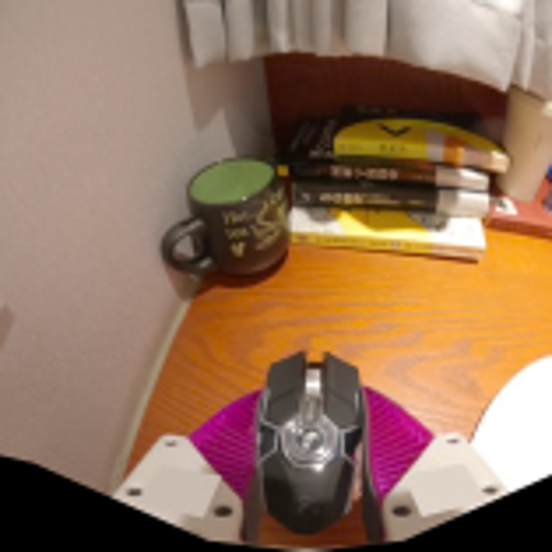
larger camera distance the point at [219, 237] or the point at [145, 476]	the point at [219, 237]
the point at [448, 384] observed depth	0.209 m
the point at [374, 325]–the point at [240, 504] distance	0.215 m
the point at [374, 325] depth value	0.259 m
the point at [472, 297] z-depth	0.257 m
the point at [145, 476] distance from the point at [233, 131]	0.366 m
